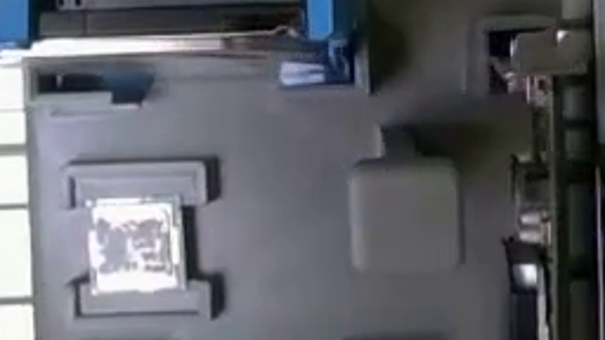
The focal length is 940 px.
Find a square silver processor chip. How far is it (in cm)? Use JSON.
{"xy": [135, 242], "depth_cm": 36.0}
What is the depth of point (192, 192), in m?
0.364
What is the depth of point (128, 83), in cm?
36.0
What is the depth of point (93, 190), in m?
0.363
